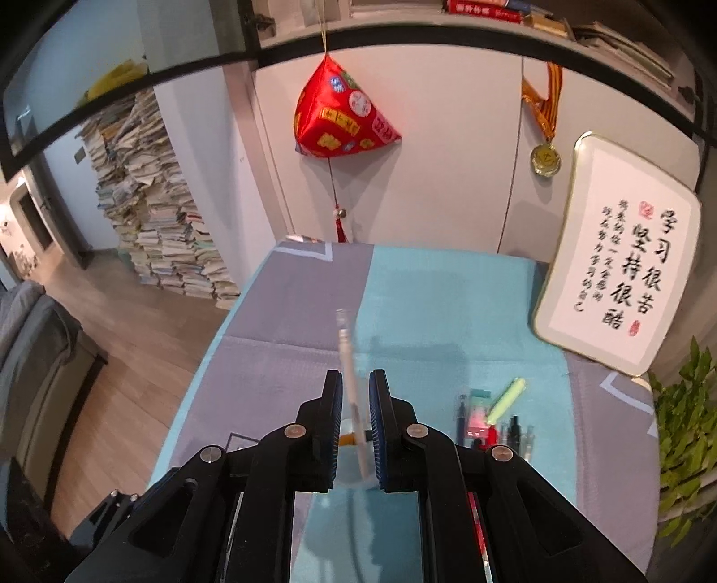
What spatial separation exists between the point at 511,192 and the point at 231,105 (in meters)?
0.592

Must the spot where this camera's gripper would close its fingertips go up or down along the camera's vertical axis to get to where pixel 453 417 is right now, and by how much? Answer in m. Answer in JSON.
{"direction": "down", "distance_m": 0.068}

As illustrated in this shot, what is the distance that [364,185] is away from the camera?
556 millimetres

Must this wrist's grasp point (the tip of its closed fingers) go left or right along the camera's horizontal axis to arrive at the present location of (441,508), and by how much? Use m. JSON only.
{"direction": "right", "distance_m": 0.018}

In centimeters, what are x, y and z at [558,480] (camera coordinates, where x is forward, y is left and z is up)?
(16.7, -19.0, -16.3)

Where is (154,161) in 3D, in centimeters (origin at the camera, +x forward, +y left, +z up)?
(63.4, 66.5, 47.6)

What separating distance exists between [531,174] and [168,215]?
113.3 cm

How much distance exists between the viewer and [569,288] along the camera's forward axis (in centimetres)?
23.3

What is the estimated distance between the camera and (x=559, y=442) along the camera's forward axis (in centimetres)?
19.1

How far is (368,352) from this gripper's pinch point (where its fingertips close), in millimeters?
165

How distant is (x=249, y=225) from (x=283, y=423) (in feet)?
1.801

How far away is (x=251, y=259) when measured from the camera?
745 millimetres

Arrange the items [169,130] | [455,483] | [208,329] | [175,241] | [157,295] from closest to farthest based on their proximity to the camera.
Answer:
1. [455,483]
2. [169,130]
3. [175,241]
4. [208,329]
5. [157,295]

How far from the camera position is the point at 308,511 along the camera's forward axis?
19.0cm

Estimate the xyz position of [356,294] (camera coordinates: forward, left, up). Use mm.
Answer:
(352, 0, 15)

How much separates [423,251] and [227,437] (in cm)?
35.1

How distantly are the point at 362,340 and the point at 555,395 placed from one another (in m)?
0.224

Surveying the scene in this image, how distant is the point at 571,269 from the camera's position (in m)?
0.225

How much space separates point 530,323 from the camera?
0.937 feet

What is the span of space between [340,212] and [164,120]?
0.522 m

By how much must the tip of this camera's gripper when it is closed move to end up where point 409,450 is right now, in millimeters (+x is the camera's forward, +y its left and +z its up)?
(-56, -15, -6)

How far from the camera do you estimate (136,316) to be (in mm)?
1158

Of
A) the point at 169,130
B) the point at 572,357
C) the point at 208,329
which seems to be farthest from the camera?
the point at 208,329

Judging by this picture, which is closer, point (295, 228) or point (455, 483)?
point (455, 483)

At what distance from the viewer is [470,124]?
39.1 centimetres

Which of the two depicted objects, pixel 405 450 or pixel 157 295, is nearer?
pixel 405 450
